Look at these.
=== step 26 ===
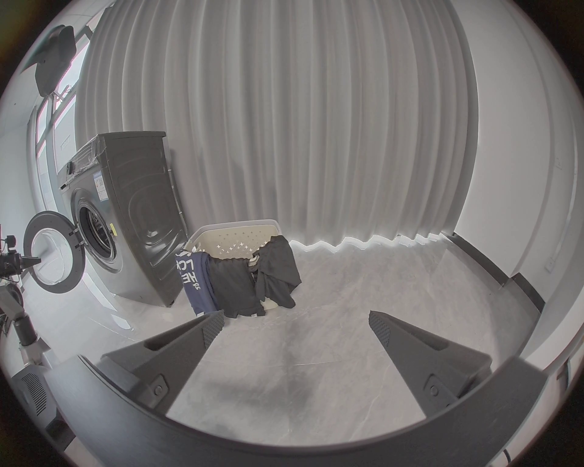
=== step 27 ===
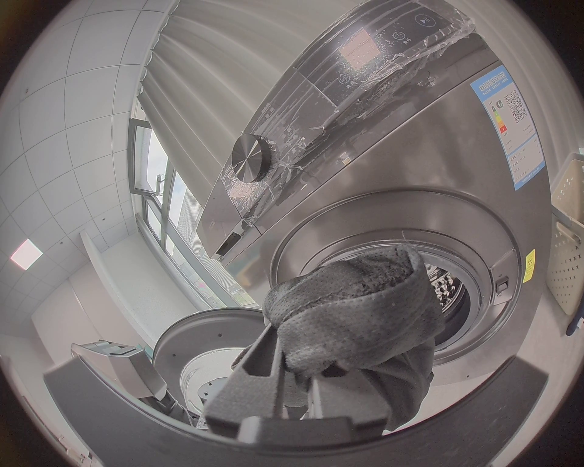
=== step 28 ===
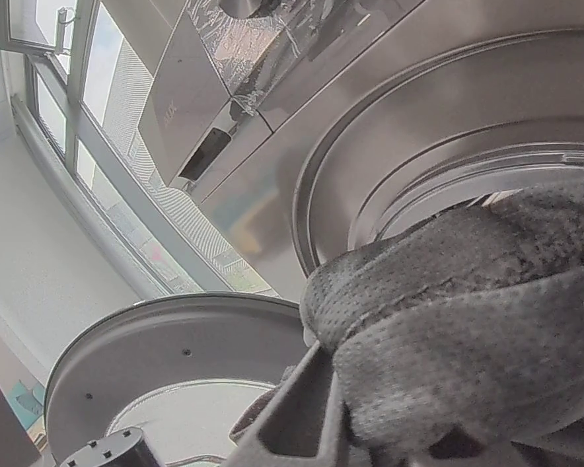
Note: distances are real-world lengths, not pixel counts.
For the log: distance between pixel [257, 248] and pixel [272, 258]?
21 millimetres

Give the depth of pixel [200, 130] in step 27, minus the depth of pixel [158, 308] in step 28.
457 millimetres

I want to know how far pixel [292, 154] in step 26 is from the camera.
861 millimetres

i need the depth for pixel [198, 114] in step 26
662 millimetres

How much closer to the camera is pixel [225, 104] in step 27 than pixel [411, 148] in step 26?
132 millimetres

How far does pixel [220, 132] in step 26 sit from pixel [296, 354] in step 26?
1180 millimetres

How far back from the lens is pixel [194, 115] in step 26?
707 millimetres

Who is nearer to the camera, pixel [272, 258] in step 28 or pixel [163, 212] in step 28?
pixel [272, 258] in step 28

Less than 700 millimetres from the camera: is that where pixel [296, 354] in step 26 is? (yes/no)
yes

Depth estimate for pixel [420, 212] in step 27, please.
137 millimetres

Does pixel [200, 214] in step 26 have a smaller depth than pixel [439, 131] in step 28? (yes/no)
no

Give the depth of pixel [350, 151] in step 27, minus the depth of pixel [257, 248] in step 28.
-268 millimetres

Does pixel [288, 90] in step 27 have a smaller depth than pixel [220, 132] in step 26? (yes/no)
yes

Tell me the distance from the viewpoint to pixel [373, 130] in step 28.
204 millimetres

